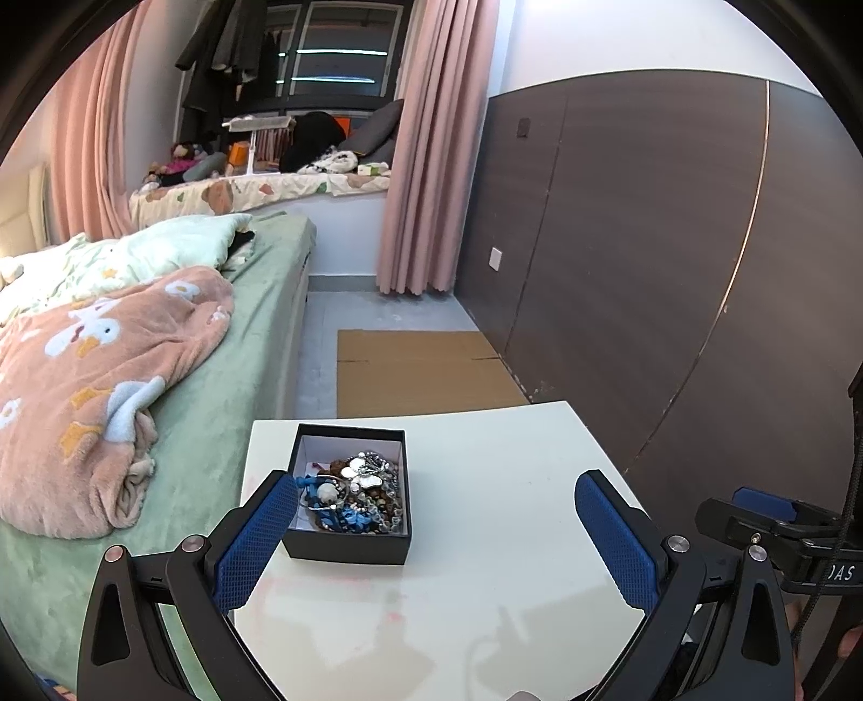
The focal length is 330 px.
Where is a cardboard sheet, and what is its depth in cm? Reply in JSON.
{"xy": [391, 373], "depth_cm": 122.3}
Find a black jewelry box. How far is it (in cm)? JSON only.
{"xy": [319, 444], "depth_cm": 31.4}
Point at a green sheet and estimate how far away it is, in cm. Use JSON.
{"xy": [205, 417], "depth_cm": 35.0}
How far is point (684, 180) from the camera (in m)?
0.487
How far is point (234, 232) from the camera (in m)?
0.756
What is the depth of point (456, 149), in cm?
132.9
